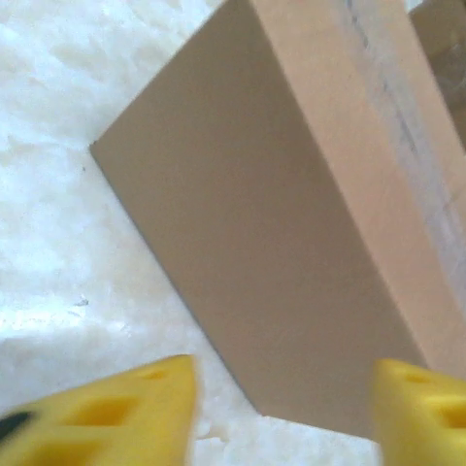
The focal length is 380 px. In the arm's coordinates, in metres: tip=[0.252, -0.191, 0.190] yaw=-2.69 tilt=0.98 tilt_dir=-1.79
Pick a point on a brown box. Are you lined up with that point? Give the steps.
Brown box: pixel (288, 169)
Spot straight below the gripper: (73, 349)
Gap right in the picture: about 0.028 m
Gap up in the picture: about 0.073 m
Picture right, in the arm's axes = (cos(yaw), sin(yaw)) = (cos(-2.69), sin(-2.69)) = (-0.900, -0.436)
Picture up, in the arm's axes = (-sin(yaw), cos(yaw)) = (0.436, -0.900)
Move = gap right * picture right + gap up * picture up = 0.028 * (-0.900, -0.436) + 0.073 * (0.436, -0.900) = (0.007, -0.078) m
New position = tip + move = (0.252, -0.191) + (0.007, -0.078) = (0.259, -0.269) m
Distance to move = sqrt(0.007^2 + (-0.078)^2) = 0.078 m
Lined up (within 0.02 m)? 0.078 >= 0.02, so no
